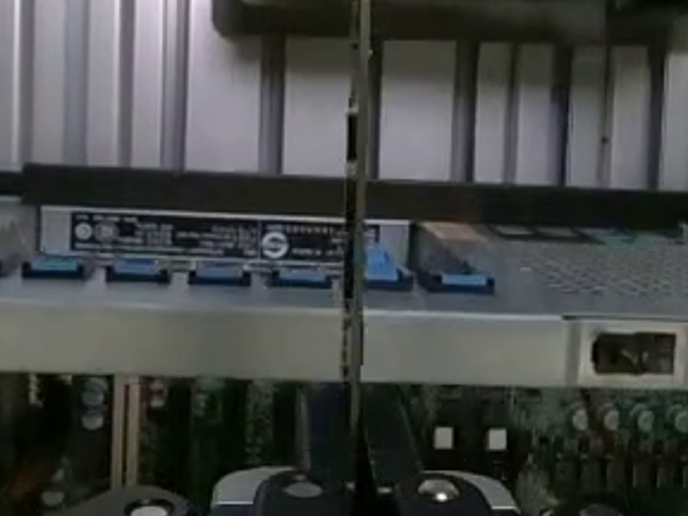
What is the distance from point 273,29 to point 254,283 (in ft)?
0.524

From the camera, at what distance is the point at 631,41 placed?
389 mm

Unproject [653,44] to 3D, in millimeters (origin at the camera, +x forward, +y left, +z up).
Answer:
(390, -127, 89)

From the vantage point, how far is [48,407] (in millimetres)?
313

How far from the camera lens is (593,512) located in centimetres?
11.0

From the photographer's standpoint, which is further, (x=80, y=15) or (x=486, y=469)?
(x=486, y=469)

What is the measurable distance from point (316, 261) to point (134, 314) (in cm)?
16.3

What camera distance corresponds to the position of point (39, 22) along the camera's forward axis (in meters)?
0.356

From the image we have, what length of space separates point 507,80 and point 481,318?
0.190 meters

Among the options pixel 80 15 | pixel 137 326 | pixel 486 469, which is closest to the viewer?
pixel 137 326

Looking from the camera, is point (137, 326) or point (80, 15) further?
point (80, 15)

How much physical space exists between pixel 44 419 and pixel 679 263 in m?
0.211

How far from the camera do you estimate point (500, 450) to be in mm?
384

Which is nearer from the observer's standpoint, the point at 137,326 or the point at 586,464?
the point at 137,326

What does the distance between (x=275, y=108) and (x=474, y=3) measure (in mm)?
90

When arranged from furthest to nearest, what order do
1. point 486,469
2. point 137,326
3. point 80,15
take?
point 486,469, point 80,15, point 137,326

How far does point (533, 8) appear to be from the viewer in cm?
37.7

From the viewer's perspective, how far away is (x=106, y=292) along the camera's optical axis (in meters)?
0.220

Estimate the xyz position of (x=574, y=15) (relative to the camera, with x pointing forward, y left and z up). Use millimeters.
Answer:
(380, -93, 99)

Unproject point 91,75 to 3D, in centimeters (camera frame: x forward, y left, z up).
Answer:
(36.2, 10.0, 7.2)

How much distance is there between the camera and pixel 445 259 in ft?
1.015

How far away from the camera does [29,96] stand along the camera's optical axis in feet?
1.181
